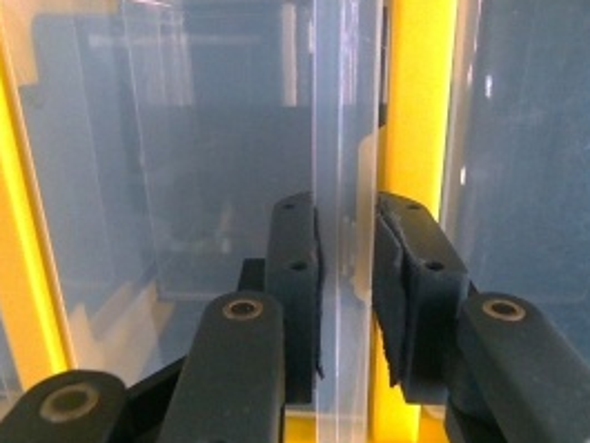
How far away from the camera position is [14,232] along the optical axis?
0.335 ft

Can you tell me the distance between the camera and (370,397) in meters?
0.11

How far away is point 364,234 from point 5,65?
75mm

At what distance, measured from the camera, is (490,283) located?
0.13m

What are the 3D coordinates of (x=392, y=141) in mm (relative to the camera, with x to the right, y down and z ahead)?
(17, -14, 85)

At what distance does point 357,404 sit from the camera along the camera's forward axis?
104mm

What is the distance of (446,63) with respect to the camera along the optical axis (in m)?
0.08

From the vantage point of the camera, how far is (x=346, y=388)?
10.2cm

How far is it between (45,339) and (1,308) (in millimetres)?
12

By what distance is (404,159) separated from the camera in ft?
0.28

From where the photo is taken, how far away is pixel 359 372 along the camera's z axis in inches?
3.93

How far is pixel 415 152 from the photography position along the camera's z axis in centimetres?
8.5

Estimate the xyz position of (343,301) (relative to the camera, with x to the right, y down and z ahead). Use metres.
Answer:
(0.010, 0.016, 0.094)

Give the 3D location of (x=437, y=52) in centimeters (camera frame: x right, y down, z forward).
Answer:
(2.3, -2.8, 7.9)
